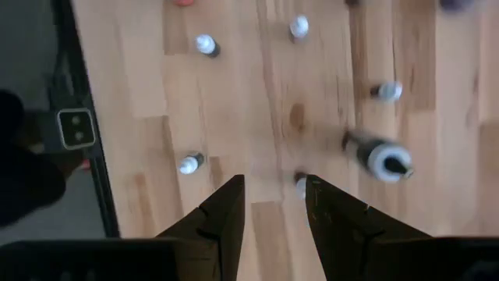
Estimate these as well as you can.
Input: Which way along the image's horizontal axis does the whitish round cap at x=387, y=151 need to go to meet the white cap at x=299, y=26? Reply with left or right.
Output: left
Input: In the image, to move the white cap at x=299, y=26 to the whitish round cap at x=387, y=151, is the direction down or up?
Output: down
